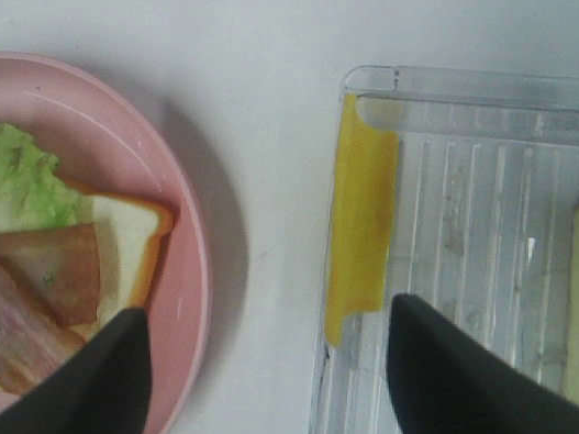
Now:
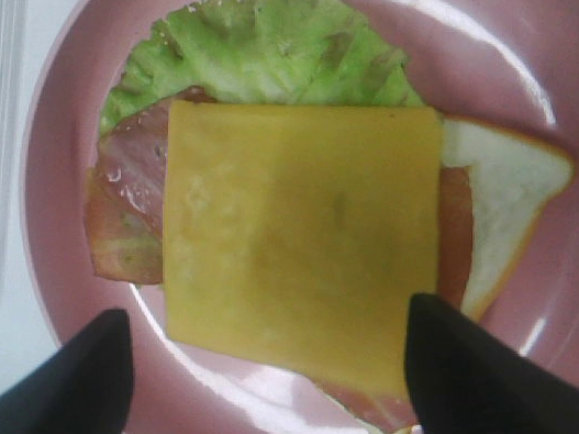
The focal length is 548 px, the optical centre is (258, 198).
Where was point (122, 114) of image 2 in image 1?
out of view
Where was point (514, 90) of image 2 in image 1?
[137, 174]
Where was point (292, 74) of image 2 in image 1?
out of view
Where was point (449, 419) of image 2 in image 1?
on the gripper
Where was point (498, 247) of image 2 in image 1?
[127, 271]
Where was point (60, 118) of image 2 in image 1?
out of view
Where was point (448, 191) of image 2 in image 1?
[83, 237]
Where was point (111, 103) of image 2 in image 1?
out of view
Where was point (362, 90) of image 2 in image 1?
[34, 180]
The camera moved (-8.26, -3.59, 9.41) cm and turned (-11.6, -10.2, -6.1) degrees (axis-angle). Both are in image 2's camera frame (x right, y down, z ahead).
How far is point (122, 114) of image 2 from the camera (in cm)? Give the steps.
In image 1: out of view, so can't triangulate
Depth by eye: about 19.2 cm
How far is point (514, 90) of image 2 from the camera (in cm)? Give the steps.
In image 1: (137, 174)
Lens distortion: small
Corrected for the turn = (137, 174) rotated by (11.6, 10.2, 6.1) degrees = (244, 54)
Disparity in x = 244 - 514 = -270 px
Pixels from centre = 244 - 258 = -14 px
Depth = (focal length * move right - pixels from centre * move ahead) / disparity = (548 * (-8.26) - (-14) * 9.41) / (-270) = (-4526.48 - (-131.74)) / (-270) = -4394.74 / (-270) = 16.3 cm
